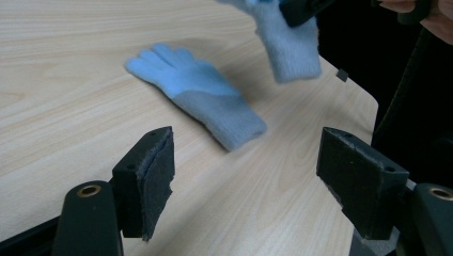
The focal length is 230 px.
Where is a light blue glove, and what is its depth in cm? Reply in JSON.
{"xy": [186, 77], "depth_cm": 21.3}
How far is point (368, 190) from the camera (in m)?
0.07
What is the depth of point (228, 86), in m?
0.23
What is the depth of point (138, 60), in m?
0.21
